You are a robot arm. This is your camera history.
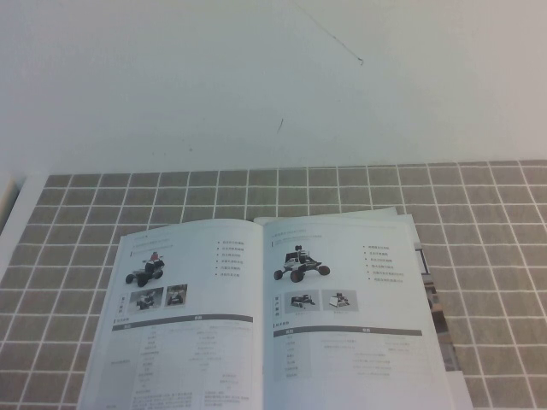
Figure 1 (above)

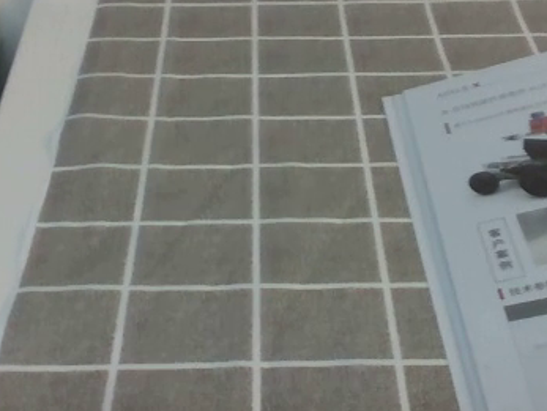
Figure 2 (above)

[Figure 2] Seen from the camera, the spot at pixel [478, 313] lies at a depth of 350 mm.
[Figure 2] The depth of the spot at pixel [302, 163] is 438 mm.
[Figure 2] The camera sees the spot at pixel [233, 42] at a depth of 537 mm.
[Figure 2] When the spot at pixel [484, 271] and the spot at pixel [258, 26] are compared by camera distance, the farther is the spot at pixel [258, 26].
